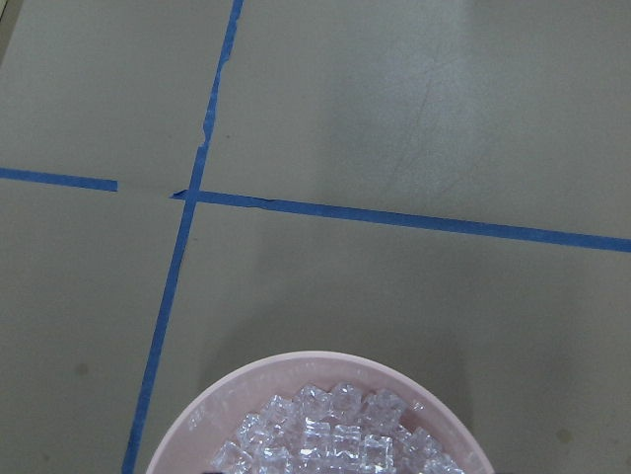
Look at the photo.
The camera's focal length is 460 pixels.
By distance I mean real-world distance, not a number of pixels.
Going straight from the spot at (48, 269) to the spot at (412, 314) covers three hundred fourteen millimetres.
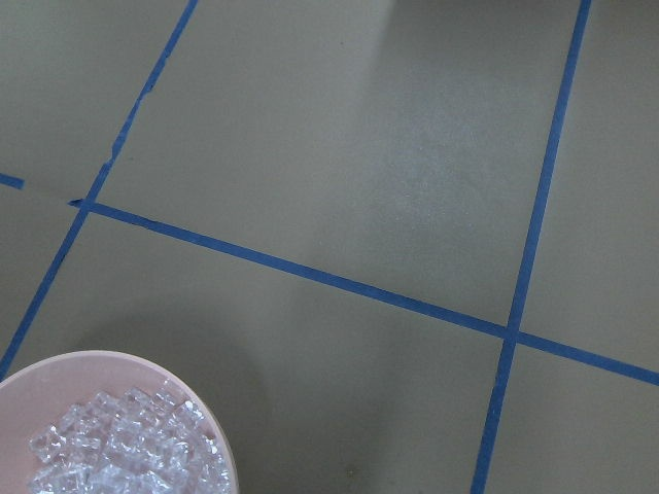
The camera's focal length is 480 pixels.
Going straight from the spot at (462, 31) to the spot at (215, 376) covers four hundred thirteen millimetres.
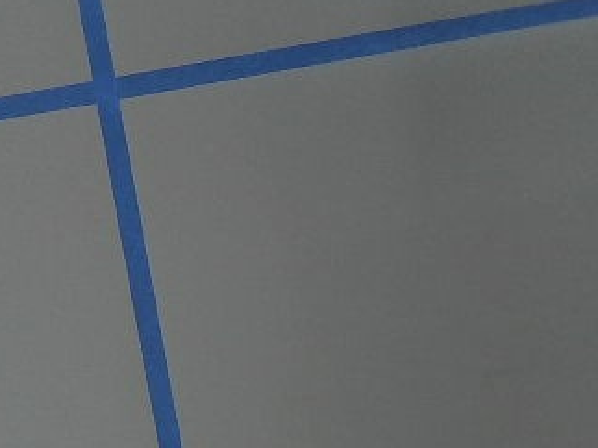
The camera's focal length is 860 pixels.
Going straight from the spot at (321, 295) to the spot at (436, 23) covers one hundred thirty-one millimetres.
